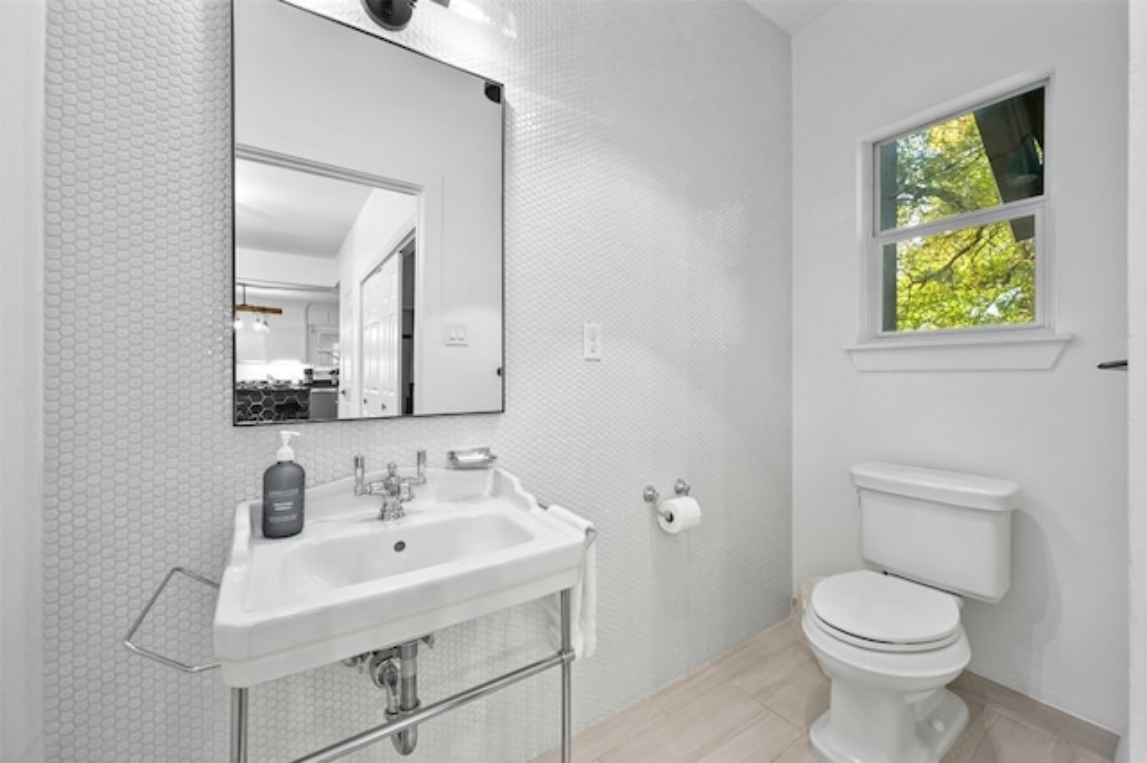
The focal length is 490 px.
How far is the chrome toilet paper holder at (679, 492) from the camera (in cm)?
172.6
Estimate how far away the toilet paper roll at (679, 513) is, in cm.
166.4
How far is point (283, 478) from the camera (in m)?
1.027
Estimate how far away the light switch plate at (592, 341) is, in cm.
159.6
